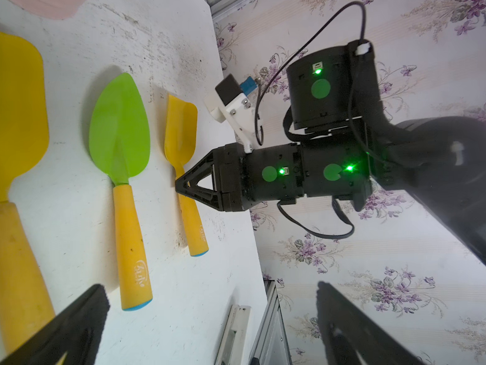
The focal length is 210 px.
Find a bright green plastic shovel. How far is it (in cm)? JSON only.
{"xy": [118, 132], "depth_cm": 21.4}
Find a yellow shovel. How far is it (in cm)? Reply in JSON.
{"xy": [182, 112], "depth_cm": 29.9}
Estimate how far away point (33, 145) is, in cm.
14.6
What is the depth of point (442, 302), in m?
0.484
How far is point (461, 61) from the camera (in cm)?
40.4
